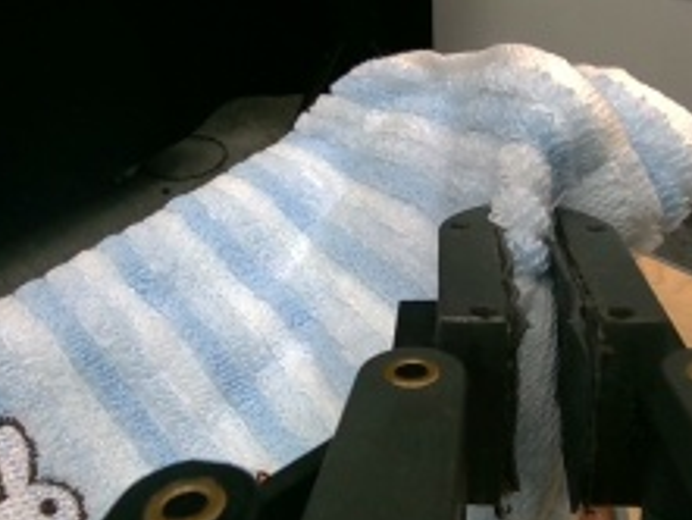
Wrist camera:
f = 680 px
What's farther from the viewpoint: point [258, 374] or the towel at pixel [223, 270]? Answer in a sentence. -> Between point [258, 374] and the towel at pixel [223, 270], the greater distance from the camera belongs to the towel at pixel [223, 270].
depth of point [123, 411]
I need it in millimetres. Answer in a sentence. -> From where the picture was taken, point [123, 411] is about 121 millimetres away.
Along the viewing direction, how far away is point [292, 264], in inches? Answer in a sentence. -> Point [292, 264] is at a depth of 5.7 inches.
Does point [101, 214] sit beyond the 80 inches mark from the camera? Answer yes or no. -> No
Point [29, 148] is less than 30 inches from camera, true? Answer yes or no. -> No
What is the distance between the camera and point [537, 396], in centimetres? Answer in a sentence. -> Point [537, 396] appears at a camera distance of 9.1 centimetres.
